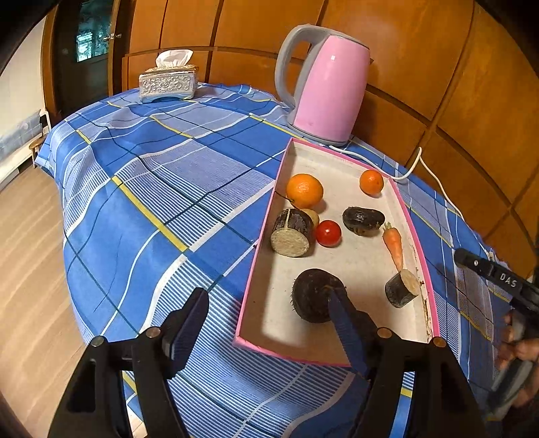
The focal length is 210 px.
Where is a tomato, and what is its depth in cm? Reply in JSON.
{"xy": [328, 232], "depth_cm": 19.6}
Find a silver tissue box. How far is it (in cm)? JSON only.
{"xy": [168, 83], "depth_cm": 41.1}
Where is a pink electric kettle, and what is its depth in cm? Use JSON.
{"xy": [325, 91], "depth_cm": 30.6}
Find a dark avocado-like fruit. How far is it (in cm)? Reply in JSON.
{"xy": [363, 221], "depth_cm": 20.9}
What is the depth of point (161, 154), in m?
0.264
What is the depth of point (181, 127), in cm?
33.8
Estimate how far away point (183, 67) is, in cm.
40.4
